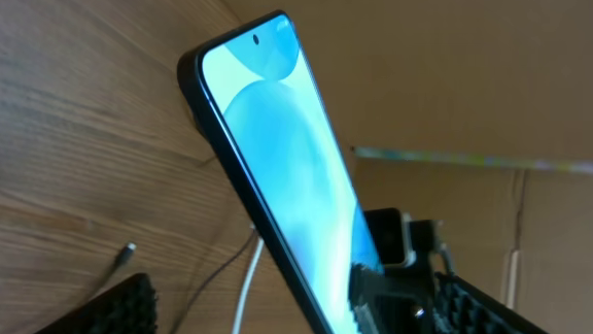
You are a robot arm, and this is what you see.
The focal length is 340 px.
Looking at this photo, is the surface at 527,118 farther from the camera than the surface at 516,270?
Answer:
no
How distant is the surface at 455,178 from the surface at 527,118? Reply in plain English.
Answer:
~31.2 centimetres
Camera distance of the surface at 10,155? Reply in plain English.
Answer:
It's 32.1 centimetres away.
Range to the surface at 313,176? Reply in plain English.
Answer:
Depth: 13.8 centimetres.
